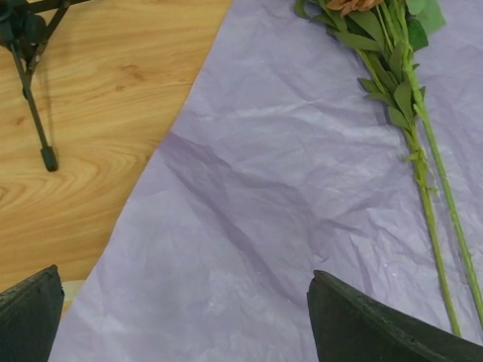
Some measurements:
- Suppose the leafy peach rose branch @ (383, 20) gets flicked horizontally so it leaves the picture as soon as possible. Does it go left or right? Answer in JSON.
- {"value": "right"}
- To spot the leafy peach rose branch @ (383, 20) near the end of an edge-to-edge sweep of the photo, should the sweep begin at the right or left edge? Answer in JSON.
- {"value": "left"}
